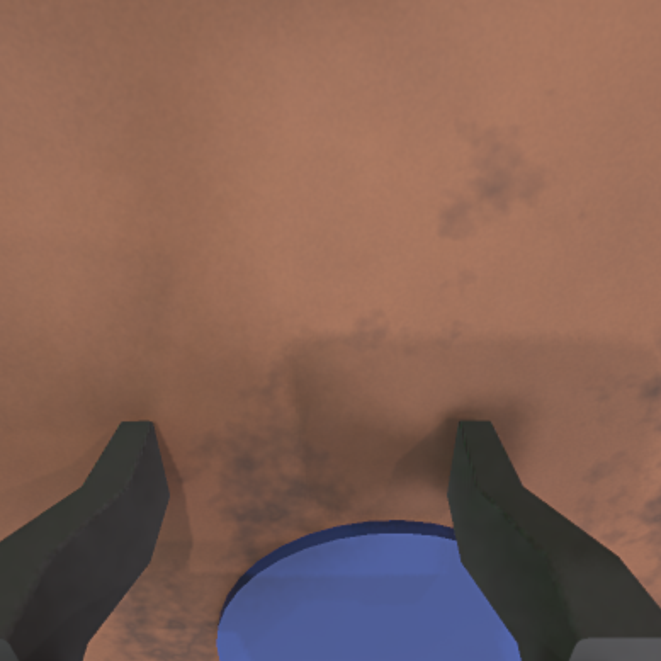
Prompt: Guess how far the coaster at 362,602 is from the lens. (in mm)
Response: 142

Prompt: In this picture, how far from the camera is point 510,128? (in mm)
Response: 95

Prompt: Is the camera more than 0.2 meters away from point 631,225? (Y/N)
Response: N.

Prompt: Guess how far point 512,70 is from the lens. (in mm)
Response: 92

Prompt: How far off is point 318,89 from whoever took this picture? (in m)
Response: 0.092

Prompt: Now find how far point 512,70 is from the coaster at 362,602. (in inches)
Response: 4.6

